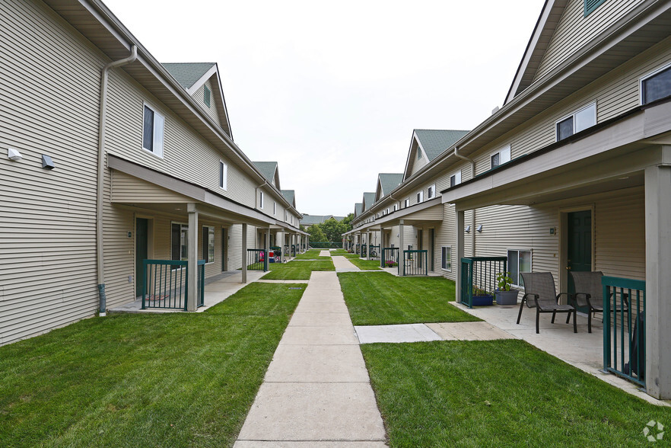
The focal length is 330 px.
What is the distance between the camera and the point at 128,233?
313 inches

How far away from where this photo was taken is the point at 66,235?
6066 mm

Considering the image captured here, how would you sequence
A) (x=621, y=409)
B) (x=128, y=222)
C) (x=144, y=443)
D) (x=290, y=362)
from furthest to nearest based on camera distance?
(x=128, y=222) → (x=290, y=362) → (x=621, y=409) → (x=144, y=443)

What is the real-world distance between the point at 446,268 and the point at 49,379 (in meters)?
13.8

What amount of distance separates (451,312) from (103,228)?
26.1 feet

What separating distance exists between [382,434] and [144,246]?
8.32 meters

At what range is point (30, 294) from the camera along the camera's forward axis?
5.36 meters

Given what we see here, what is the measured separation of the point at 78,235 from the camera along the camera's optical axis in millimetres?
6367

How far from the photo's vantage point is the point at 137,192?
7199 millimetres

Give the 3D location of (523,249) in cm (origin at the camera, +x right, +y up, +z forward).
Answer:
(525, -71, 909)

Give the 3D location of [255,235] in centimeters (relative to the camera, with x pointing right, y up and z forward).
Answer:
(-520, -72, 2130)

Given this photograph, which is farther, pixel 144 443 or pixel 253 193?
pixel 253 193

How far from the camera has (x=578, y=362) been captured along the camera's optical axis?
4.48 meters

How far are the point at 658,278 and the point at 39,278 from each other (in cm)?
865

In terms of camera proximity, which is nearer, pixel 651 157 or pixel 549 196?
pixel 651 157

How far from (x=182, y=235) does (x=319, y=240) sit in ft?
178

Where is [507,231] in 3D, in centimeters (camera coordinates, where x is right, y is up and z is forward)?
(526, -22, 994)

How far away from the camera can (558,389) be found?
3.63m

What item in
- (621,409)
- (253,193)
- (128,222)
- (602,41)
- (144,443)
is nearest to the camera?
(144,443)

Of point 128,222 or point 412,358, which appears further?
point 128,222

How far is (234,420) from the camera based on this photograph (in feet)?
9.93

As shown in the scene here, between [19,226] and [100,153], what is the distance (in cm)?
229

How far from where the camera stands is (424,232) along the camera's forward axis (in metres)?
18.5
